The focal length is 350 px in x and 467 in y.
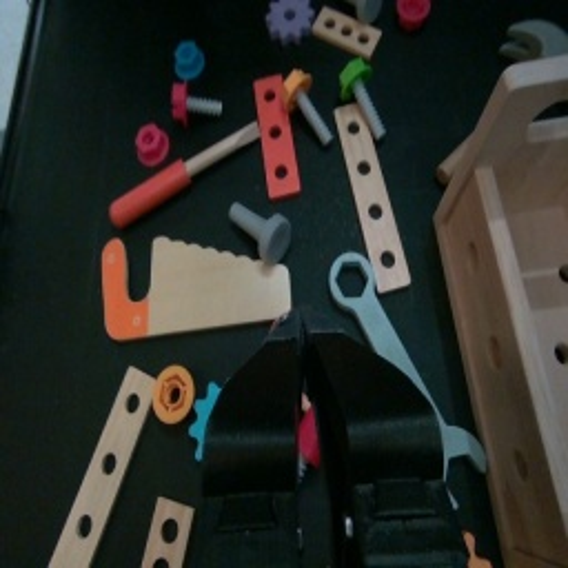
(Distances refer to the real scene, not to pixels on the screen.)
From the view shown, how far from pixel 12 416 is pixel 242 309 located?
0.198 meters

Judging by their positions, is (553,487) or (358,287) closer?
(553,487)

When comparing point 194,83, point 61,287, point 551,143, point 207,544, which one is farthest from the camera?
point 194,83

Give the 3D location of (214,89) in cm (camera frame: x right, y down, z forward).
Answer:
(-7.7, -15.4, 37.0)

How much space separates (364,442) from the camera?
7.2cm

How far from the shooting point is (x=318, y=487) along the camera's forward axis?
9.79 inches

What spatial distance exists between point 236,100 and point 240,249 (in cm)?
13.2

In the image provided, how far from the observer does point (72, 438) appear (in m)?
0.272

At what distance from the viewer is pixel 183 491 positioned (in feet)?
0.838

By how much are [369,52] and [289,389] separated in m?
0.351

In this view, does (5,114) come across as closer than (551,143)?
No

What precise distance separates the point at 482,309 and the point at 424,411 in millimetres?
190

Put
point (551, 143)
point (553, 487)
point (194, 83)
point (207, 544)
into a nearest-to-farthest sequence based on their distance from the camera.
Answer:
point (207, 544)
point (553, 487)
point (551, 143)
point (194, 83)

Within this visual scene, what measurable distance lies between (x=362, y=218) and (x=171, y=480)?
8.68 inches

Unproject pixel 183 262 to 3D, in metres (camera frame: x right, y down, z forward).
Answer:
(-0.091, -0.013, 0.306)

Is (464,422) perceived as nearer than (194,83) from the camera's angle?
Yes

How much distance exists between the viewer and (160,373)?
0.282 metres

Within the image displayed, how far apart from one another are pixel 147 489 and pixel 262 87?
0.969 ft

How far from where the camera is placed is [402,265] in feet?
0.948

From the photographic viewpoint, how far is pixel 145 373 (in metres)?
0.283

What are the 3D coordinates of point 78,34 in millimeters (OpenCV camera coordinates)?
(-251, -225, 417)

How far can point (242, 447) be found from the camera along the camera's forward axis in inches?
2.80

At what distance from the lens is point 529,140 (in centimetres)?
23.3
